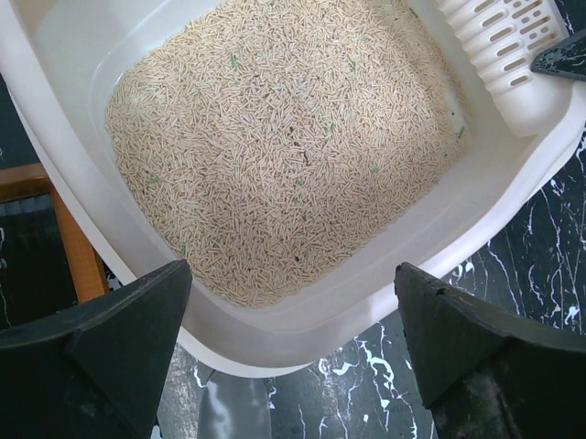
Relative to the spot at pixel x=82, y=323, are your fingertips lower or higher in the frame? higher
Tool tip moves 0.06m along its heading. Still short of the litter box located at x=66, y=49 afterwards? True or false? true
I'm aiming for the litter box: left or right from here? left
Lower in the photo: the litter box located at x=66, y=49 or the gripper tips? the gripper tips
